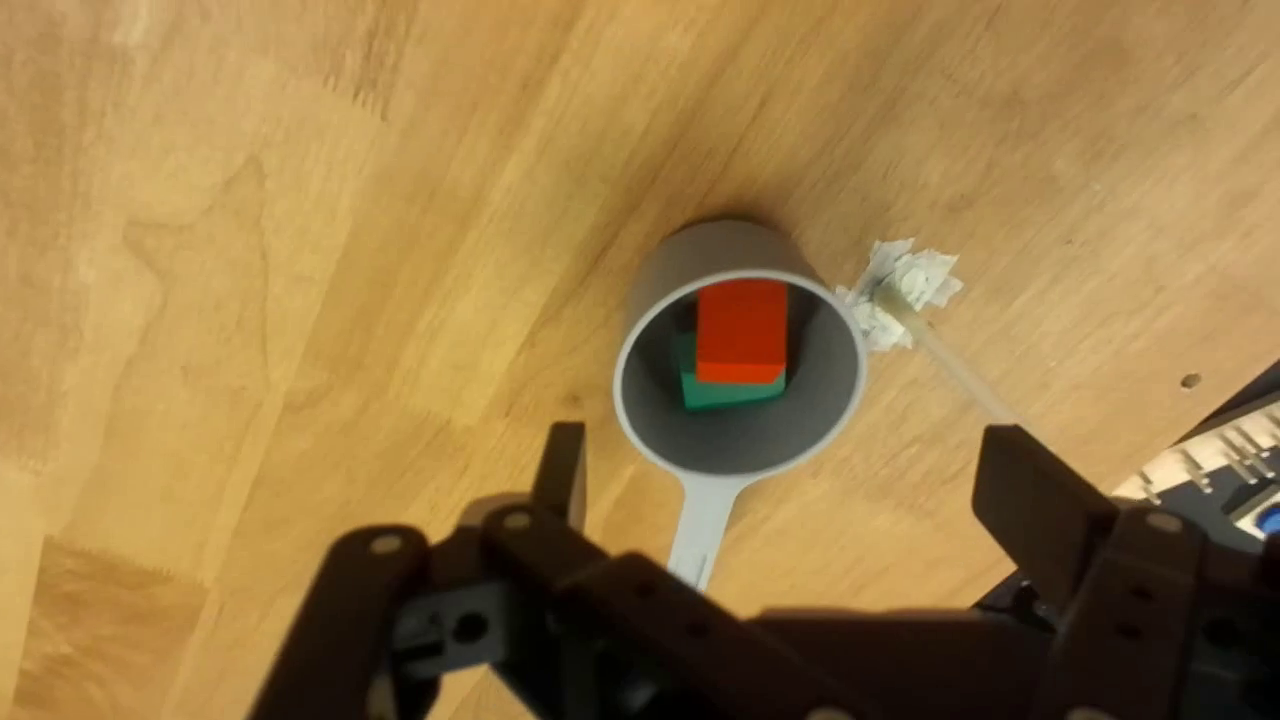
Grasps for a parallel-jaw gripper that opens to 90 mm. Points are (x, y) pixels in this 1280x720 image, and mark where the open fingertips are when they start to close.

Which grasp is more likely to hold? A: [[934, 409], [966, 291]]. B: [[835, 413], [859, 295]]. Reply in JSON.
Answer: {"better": "A", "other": "misses"}

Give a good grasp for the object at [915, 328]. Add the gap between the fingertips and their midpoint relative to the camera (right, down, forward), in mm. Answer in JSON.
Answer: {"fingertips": [[931, 383], [945, 323]], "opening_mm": 26, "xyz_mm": [106, -4, 264]}

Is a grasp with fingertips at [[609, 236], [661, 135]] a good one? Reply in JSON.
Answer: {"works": false, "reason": "misses"}

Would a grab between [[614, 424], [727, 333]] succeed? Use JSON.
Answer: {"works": true}

